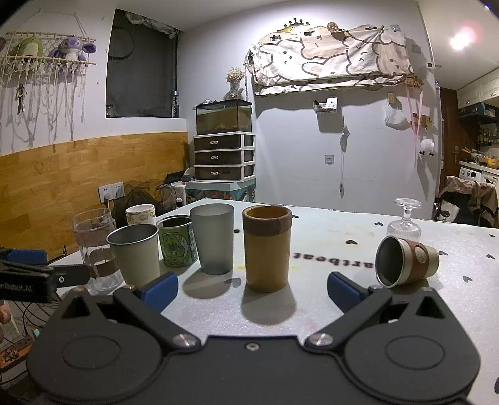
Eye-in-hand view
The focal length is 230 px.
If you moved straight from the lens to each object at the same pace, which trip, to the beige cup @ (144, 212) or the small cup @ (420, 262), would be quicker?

the small cup

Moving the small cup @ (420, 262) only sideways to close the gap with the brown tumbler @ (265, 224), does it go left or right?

left

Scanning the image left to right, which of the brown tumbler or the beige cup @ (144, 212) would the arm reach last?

the brown tumbler

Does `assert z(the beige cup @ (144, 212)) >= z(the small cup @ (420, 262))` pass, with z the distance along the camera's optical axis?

yes

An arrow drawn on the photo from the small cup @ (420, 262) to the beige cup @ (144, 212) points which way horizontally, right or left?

left

